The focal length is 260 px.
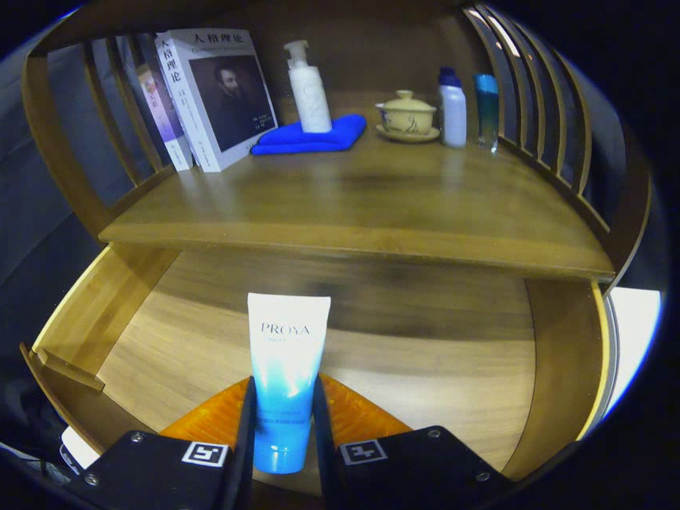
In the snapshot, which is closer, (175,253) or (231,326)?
(231,326)

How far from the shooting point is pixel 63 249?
45.7 cm

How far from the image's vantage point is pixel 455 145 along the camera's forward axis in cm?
28.3

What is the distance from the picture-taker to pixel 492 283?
10.41 inches

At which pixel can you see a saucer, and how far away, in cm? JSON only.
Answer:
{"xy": [408, 138], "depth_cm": 28.7}

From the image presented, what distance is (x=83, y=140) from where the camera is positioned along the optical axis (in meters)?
0.162

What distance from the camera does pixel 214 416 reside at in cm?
8.0

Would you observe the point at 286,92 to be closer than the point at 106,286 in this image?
No

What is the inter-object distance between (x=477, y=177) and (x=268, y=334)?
0.240 meters

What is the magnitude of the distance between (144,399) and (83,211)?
0.254 meters

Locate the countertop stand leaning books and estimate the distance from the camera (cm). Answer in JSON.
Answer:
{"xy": [211, 92], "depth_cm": 22.9}

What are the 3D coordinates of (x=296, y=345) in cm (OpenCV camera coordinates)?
(-2.0, 5.2, 12.2)

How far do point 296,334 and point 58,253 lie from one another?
883 millimetres

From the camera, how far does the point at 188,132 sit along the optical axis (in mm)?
249

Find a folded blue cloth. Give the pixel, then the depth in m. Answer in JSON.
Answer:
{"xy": [311, 136], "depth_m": 0.289}

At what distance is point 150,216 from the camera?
218mm

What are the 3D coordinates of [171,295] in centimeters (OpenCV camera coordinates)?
(-20.7, 5.7, 27.2)

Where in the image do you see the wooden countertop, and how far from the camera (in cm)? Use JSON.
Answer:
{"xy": [370, 203], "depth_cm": 18.8}

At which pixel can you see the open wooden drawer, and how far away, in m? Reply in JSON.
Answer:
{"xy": [164, 346], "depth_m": 0.216}

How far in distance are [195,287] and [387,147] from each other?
31.1 centimetres

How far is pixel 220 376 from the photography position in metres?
0.195

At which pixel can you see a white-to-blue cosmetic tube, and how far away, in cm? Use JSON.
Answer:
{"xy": [284, 370], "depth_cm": 11.9}

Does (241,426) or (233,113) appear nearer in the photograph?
(241,426)
